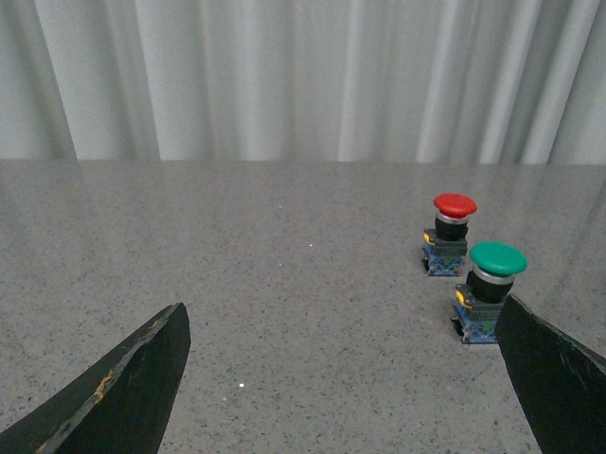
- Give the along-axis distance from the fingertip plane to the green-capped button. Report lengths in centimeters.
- 14.2 centimetres
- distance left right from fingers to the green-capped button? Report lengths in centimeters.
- Right 13.0 centimetres
